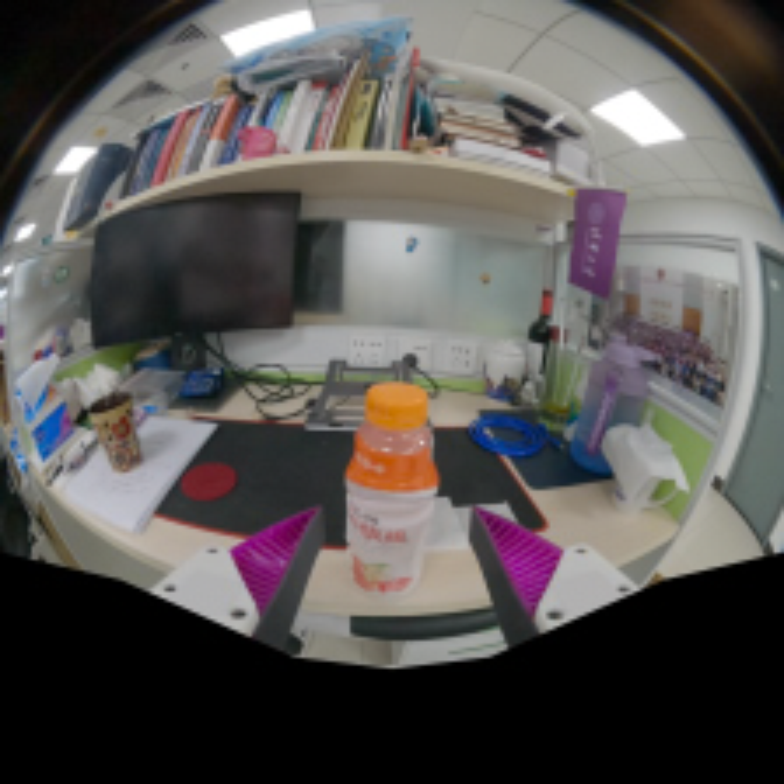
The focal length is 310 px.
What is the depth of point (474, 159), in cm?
39.2
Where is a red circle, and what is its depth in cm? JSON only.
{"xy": [211, 481], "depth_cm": 35.5}
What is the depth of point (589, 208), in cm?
37.0
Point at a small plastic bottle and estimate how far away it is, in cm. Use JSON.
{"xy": [393, 474], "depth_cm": 18.4}
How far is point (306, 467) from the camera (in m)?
0.423
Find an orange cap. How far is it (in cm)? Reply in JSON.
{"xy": [397, 404], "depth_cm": 18.4}
